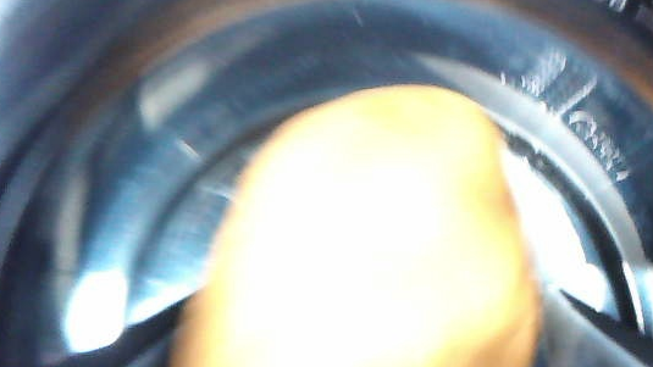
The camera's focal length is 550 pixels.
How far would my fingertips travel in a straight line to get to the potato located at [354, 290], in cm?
It's 5.3 cm.
